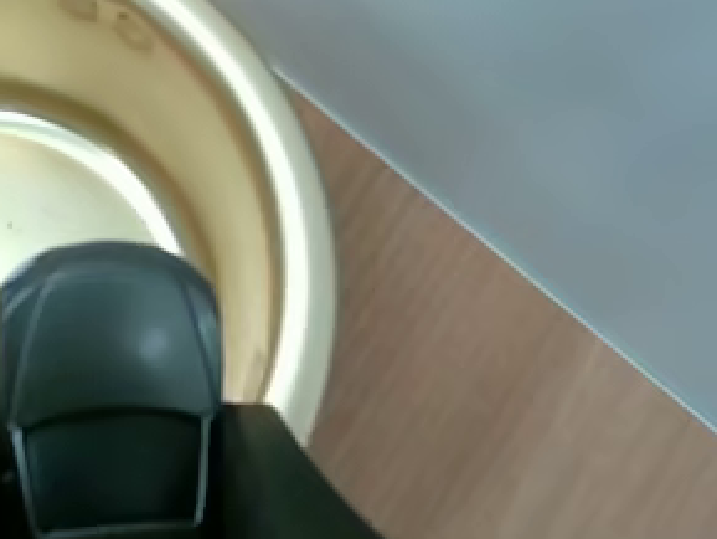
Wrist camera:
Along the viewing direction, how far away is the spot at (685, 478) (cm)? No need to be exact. roughly 27 cm
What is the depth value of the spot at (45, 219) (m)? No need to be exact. roughly 0.24 m
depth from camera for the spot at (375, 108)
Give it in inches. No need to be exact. roughly 10 in
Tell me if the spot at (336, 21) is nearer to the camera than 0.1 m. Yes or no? no
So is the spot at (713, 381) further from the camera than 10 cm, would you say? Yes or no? yes
